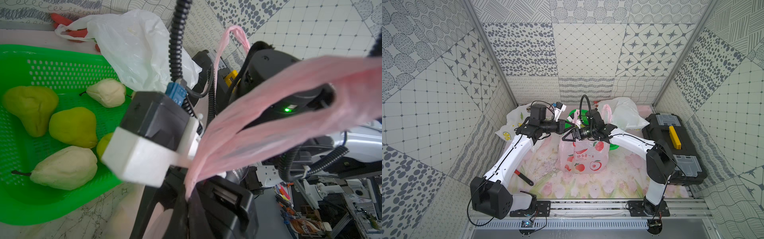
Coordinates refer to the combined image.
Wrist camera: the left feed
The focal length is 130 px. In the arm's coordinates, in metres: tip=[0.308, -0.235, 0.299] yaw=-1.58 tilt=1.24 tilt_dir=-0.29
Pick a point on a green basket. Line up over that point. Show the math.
Green basket: at (62, 68)
Spot straight below the gripper: (156, 201)
Offset right in the picture ≈ -0.171 m
Offset up in the picture ≈ 0.225 m
Picture right, in the arm's axes = (cos(yaw), sin(yaw)) = (cos(-1.58), sin(-1.58)) = (-0.009, -1.000)
Picture up, in the arm's axes = (-sin(yaw), cos(yaw)) = (1.000, -0.009)
Move = offset right × picture right + offset up × picture up = -0.171 × (-0.009, -1.000) + 0.225 × (1.000, -0.009) = (0.227, 0.169) m
Target = tip + move = (0.308, -0.235) + (0.227, 0.169) = (0.535, -0.066) m
Length of the move = √(0.227² + 0.169²) = 0.283 m
Lined up already (within 0.02 m)? 0.283 ≥ 0.02, so no
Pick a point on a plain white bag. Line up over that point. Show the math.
Plain white bag: at (134, 47)
Spot straight below the gripper: (156, 201)
Offset right in the picture ≈ -0.069 m
Offset up in the picture ≈ 0.343 m
Picture right, in the arm's axes = (cos(yaw), sin(yaw)) = (cos(-1.58), sin(-1.58)) = (-0.009, -1.000)
Picture up, in the arm's axes = (-sin(yaw), cos(yaw)) = (1.000, -0.009)
Move = offset right × picture right + offset up × picture up = -0.069 × (-0.009, -1.000) + 0.343 × (1.000, -0.009) = (0.344, 0.066) m
Target = tip + move = (0.308, -0.235) + (0.344, 0.066) = (0.652, -0.169) m
Length of the move = √(0.344² + 0.066²) = 0.350 m
Lined up already (within 0.02 m)? 0.350 ≥ 0.02, so no
